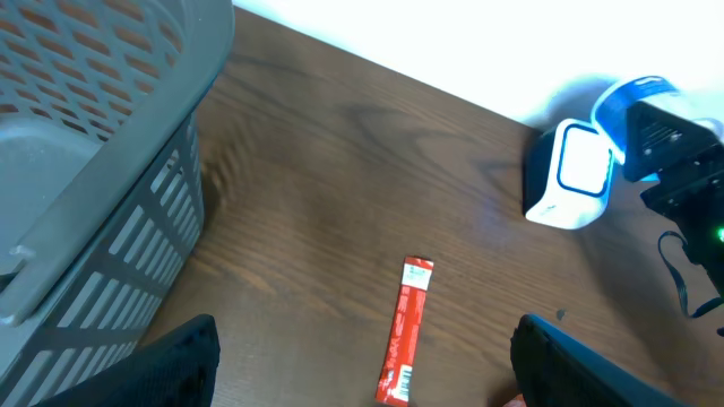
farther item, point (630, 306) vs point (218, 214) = point (630, 306)
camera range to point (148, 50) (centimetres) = 24.0
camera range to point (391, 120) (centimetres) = 50.5
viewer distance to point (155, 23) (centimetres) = 20.2
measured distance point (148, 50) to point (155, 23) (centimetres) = 4.6
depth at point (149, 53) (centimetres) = 22.6
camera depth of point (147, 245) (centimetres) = 24.1
